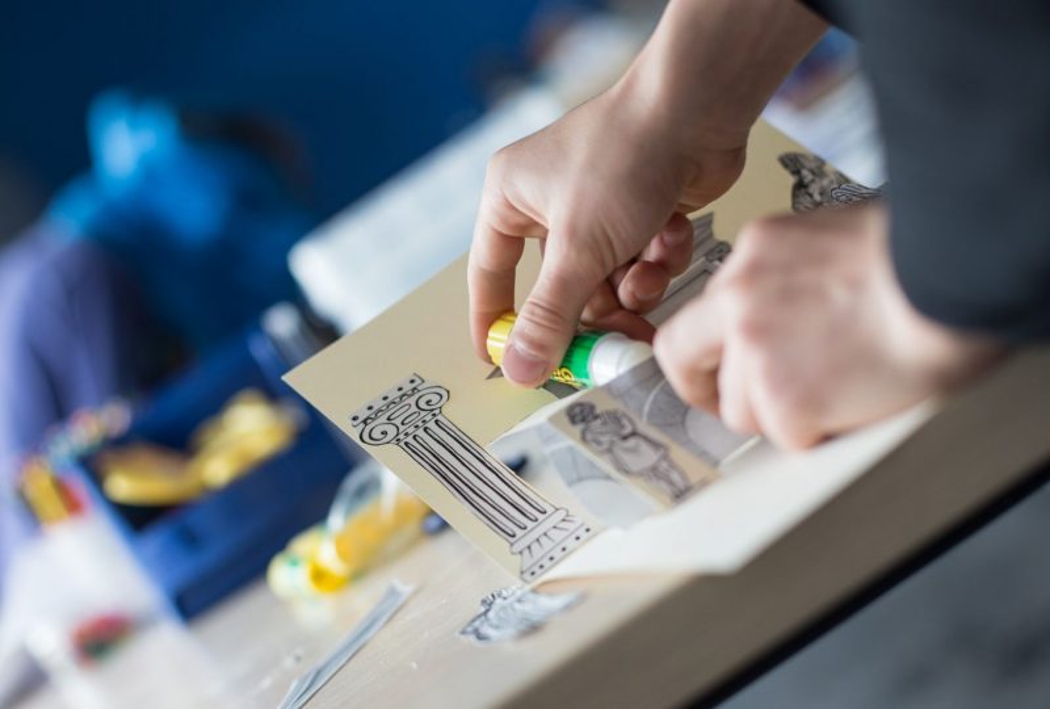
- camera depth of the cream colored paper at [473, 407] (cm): 85.6
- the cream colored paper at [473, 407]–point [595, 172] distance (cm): 12.7
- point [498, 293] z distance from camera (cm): 89.7
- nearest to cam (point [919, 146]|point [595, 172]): point [919, 146]
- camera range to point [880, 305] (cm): 68.3
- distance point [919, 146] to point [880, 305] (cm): 6.3
